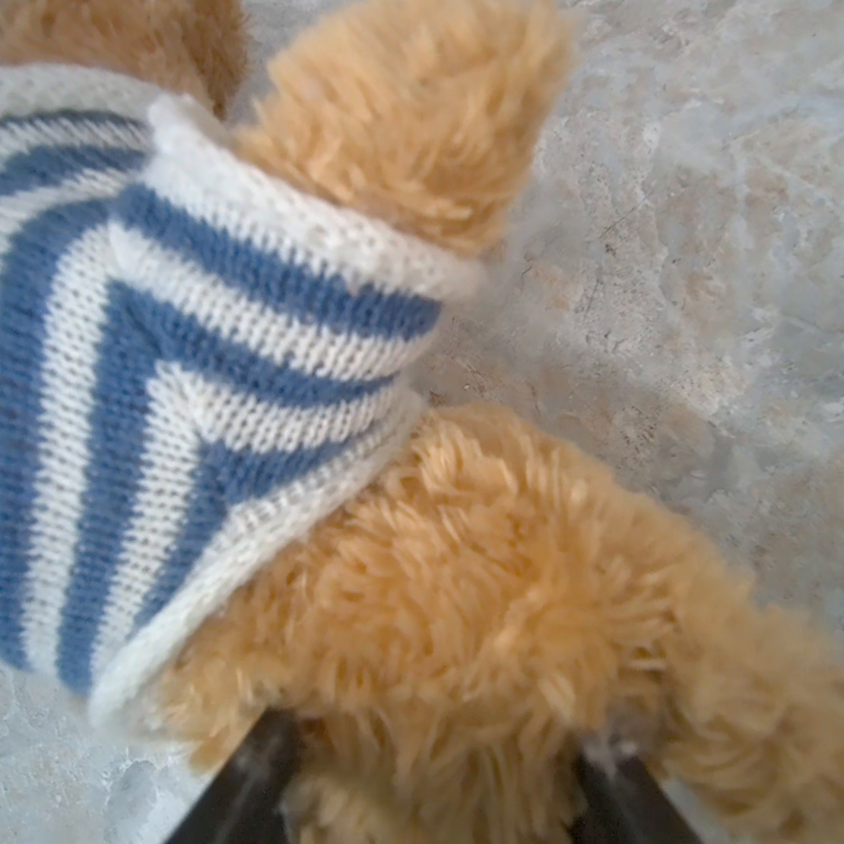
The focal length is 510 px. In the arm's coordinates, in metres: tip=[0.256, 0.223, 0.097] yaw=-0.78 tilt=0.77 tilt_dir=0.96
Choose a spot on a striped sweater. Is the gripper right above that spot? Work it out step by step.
Striped sweater: at (85, 392)
Spot straight below the gripper: (414, 716)
Error right in the image ≈ -0.044 m
Error up in the image ≈ 0.047 m
Image right, in the arm's axes = (cos(yaw), sin(yaw)) = (cos(-0.78), sin(-0.78)) = (0.711, -0.703)
Image up, in the arm's axes = (-sin(yaw), cos(yaw)) = (0.703, 0.711)
Move = error right × image right + error up × image up = -0.044 × (0.711, -0.703) + 0.047 × (0.703, 0.711) = (0.002, 0.064) m
Goal = tip + move = (0.256, 0.223) + (0.002, 0.064) = (0.258, 0.287) m
Length of the move = √(0.002² + 0.064²) = 0.064 m
Lined up (within 0.02 m)? 0.064 ≥ 0.02, so no
